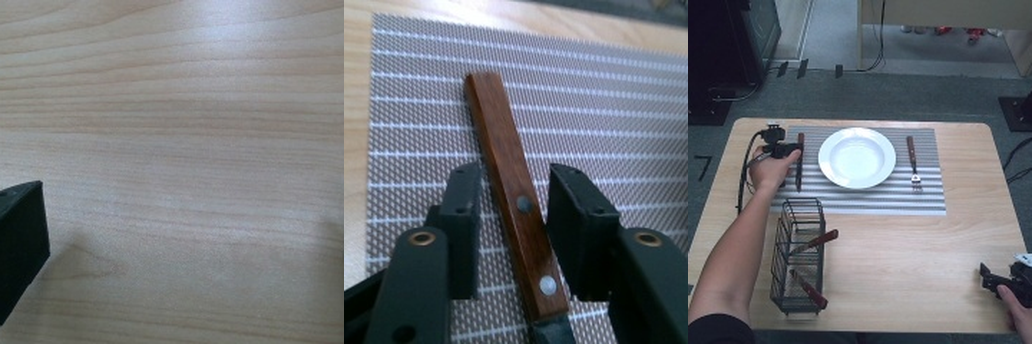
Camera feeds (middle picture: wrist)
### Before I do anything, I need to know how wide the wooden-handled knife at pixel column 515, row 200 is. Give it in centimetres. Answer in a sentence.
To grasp the wooden-handled knife at pixel column 515, row 200, the gripper must open about 1.3 centimetres.

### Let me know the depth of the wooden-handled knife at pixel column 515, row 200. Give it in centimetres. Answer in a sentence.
The wooden-handled knife at pixel column 515, row 200 sits 9.7 centimetres from the camera.

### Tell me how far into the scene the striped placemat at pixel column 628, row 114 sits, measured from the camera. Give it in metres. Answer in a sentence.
The camera is separated from the striped placemat at pixel column 628, row 114 by 0.167 metres.

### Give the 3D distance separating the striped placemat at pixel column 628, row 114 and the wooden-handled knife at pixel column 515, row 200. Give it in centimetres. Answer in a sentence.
Measured point to point, the striped placemat at pixel column 628, row 114 and the wooden-handled knife at pixel column 515, row 200 are 10.5 centimetres apart.

